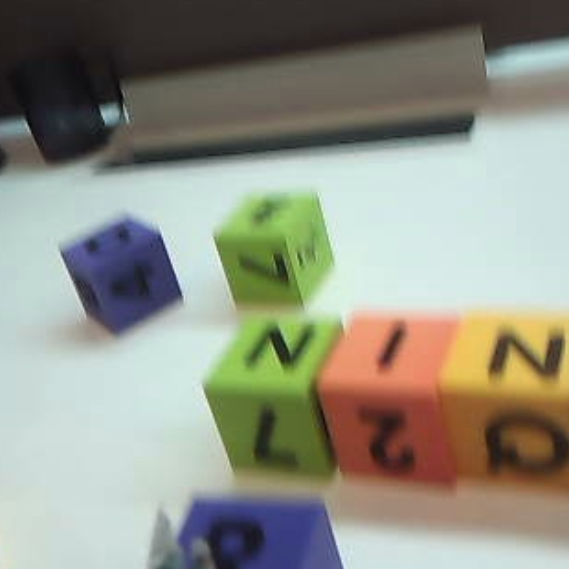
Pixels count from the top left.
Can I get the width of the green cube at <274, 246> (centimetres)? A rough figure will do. That'd be about 7 cm.
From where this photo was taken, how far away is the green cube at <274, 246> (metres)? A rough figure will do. The depth is 0.48 m.
